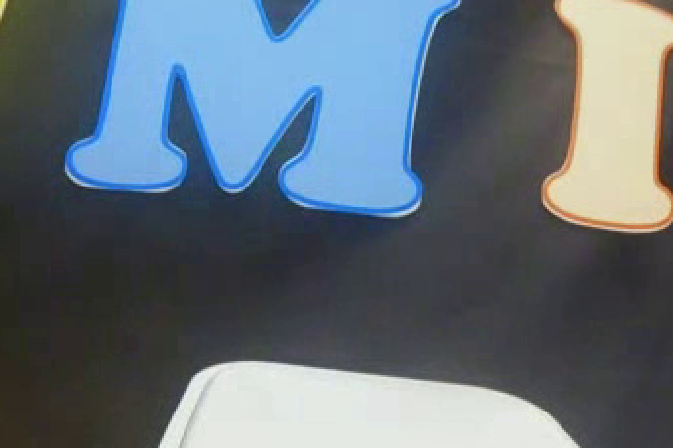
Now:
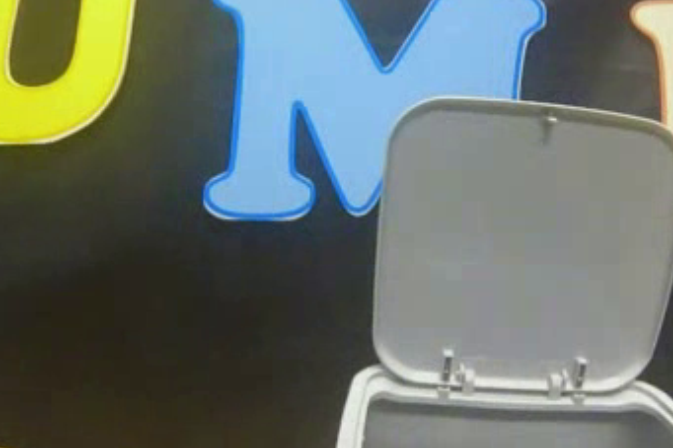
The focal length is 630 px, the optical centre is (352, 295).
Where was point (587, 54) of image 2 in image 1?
[501, 41]
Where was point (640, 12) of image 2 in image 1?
[565, 4]
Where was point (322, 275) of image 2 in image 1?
[189, 254]
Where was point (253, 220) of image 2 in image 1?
[118, 190]
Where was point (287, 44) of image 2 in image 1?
[173, 3]
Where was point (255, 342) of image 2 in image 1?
[108, 326]
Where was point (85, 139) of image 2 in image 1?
out of view
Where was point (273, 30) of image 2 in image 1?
out of view
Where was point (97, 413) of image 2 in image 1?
out of view
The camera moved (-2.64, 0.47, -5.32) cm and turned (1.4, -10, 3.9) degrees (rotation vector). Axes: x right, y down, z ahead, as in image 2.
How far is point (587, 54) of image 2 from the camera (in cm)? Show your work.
In image 1: (501, 41)
Lens distortion: too large to triangulate
Estimated depth ≈ 60.7 cm
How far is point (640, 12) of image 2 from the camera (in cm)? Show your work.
In image 1: (565, 4)
Lens distortion: too large to triangulate
Estimated depth ≈ 59.6 cm
